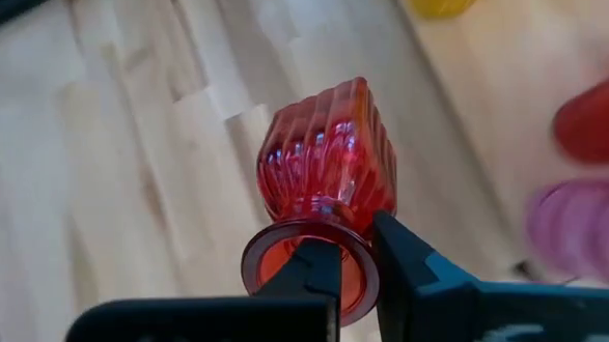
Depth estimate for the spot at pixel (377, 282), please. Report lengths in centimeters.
8.1 centimeters
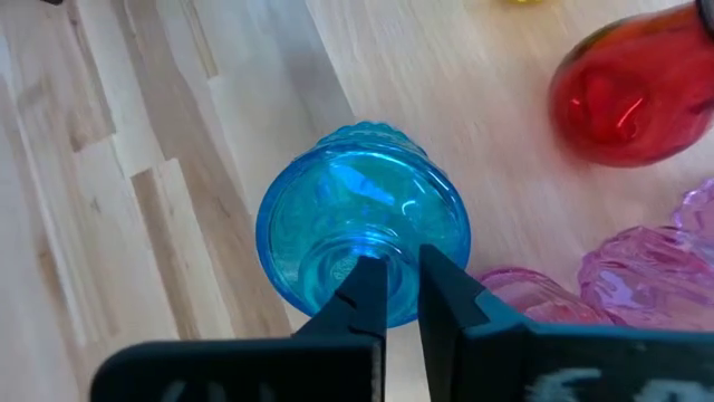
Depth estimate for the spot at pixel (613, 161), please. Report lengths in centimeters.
17.0 centimeters
